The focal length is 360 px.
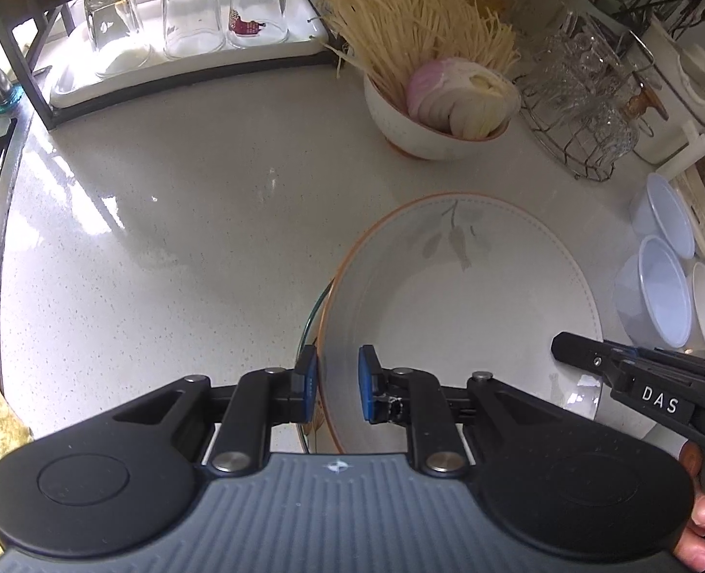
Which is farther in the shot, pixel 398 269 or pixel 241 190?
pixel 241 190

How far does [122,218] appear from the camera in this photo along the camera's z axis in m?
0.217

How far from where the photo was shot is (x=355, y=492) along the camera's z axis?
2.13 inches

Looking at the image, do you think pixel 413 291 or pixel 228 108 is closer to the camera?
pixel 413 291

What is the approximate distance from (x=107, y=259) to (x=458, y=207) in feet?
0.745

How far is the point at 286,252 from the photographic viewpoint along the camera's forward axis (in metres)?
0.236

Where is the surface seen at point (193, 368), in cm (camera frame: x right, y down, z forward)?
(-9.5, 5.0, 20.1)

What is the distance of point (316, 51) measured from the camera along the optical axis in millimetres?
287

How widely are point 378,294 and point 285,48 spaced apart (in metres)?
0.245

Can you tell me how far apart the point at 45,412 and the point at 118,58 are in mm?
318

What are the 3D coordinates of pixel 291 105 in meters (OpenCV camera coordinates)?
(-0.051, -0.153, 0.278)

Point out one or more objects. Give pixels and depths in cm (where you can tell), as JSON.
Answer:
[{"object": "speckled counter", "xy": [170, 231], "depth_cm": 22.1}, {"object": "white tray", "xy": [146, 71], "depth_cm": 23.6}, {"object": "clear glass plate", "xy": [310, 314]}, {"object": "large white plate", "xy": [461, 314], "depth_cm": 21.1}]

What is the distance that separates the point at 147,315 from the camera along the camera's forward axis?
0.203 metres

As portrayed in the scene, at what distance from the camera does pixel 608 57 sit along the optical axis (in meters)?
0.231

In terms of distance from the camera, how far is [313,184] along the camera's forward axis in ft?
0.847

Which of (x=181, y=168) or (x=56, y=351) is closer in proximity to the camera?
(x=56, y=351)

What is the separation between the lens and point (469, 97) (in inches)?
7.79

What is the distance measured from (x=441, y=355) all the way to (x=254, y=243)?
13.7 cm
